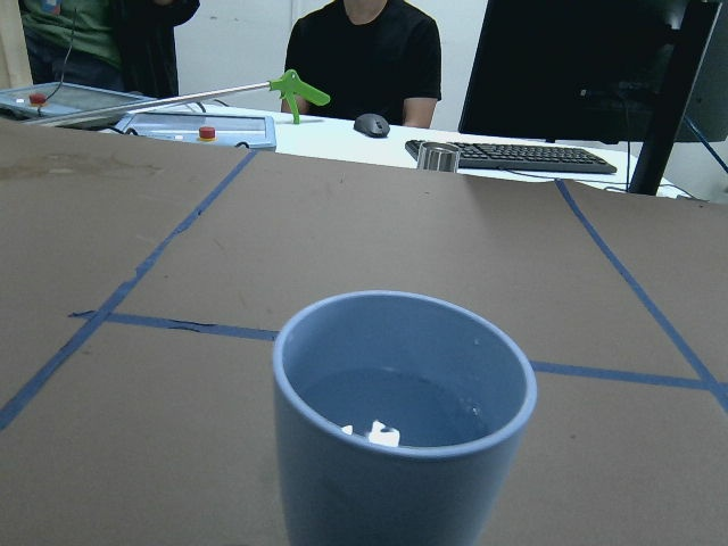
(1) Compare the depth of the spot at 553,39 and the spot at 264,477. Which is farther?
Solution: The spot at 553,39.
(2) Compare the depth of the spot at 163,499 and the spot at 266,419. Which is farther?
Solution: The spot at 266,419.
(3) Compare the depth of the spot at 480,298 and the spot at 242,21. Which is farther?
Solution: The spot at 242,21.
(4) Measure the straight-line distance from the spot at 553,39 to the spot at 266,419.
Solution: Roughly 0.645 meters.
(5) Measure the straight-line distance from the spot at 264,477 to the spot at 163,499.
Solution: Roughly 0.044 meters.
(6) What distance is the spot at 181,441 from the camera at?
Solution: Roughly 0.257 meters.
